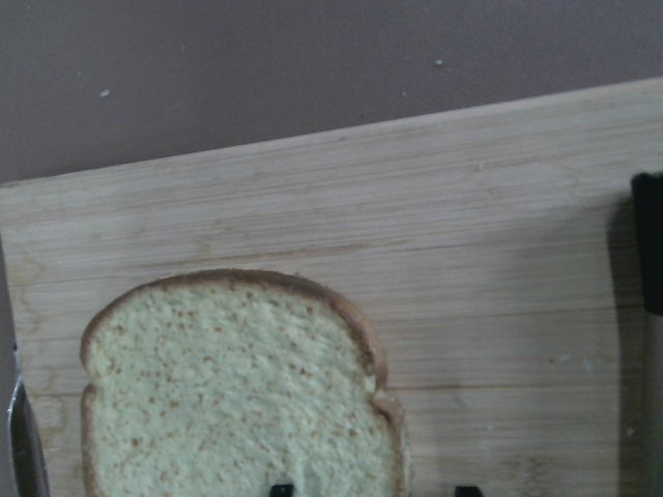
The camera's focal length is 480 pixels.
Query: Is the distance from the camera to the point at (297, 373) greater than the distance to the point at (141, 267)?
A) No
B) Yes
Result: A
Query: Is the distance from the camera to the point at (276, 279) greater than the distance to the point at (170, 78)?
A) Yes
B) No
Result: B
Query: Find the depth of the point at (607, 64).
A) 151 mm
B) 97 mm
C) 236 mm
D) 62 mm
Result: A
Query: What distance is the point at (400, 211) from the camera at?
A) 152 mm
B) 70 mm
C) 103 mm
D) 224 mm
Result: A
Query: Depth of the point at (439, 465) from the viewer?
A) 155 mm
B) 89 mm
Result: A
Query: Roughly how far is the point at (607, 64) from the point at (276, 279) in the actual scene?
A) 569 mm
B) 125 mm
C) 266 mm
Result: B
Query: I'd like to know the distance between the point at (141, 267) and the point at (297, 373).
A) 158 mm
B) 34 mm
C) 73 mm
Result: C
